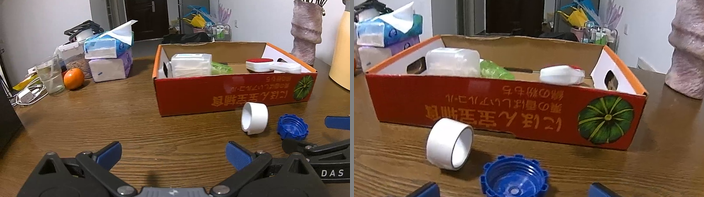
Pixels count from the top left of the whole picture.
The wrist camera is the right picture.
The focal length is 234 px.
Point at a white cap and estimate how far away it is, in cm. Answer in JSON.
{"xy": [450, 143], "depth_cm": 18.7}
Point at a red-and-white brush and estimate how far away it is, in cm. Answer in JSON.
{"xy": [563, 74], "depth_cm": 18.3}
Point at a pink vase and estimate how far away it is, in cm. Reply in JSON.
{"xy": [698, 41], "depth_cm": 33.4}
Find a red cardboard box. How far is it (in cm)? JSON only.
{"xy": [509, 109], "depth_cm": 23.7}
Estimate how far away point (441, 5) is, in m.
2.585
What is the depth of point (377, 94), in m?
0.253
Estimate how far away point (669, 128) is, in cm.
29.2
